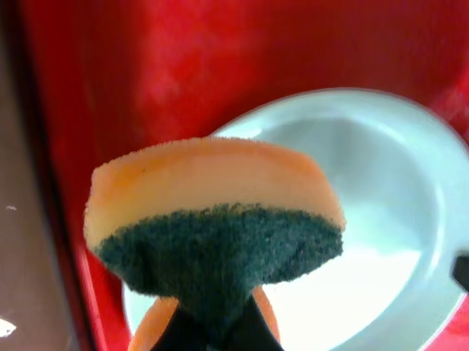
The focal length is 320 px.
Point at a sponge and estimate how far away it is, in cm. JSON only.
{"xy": [214, 214], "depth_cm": 6.3}
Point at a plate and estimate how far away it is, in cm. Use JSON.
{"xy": [374, 302], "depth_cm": 19.2}
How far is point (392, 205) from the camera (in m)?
0.171
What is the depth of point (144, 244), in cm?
6.6
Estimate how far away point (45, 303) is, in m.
0.156
